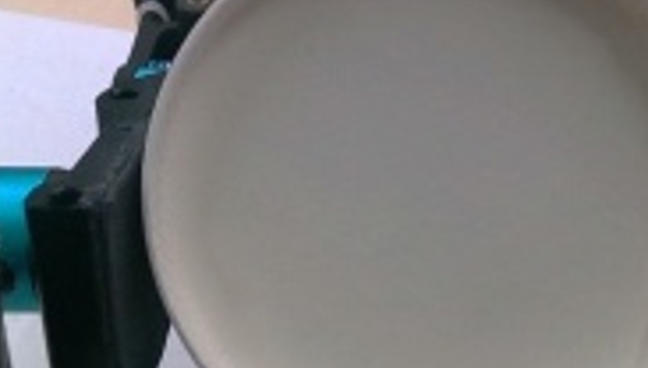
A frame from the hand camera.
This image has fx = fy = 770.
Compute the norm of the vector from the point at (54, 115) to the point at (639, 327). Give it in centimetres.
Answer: Roughly 43.5 cm.
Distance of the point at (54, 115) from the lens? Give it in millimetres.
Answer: Roughly 463 mm.
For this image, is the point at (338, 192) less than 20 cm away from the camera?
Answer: Yes.
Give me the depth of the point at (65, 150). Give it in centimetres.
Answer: Roughly 43.5 cm.
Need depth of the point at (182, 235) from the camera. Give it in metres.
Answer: Roughly 0.079 m.
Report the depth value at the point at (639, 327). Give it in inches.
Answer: Roughly 3.0 in.
